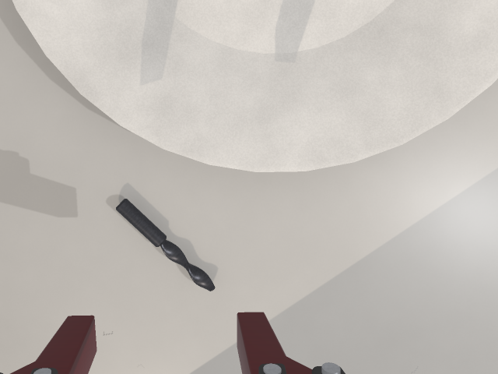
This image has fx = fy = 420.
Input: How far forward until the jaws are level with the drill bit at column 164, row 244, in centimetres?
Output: 8.0 cm
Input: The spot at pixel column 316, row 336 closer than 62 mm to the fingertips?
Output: no
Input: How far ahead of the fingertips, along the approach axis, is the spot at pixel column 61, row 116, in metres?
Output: 0.087 m
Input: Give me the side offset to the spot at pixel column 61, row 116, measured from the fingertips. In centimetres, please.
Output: left 5.9 cm
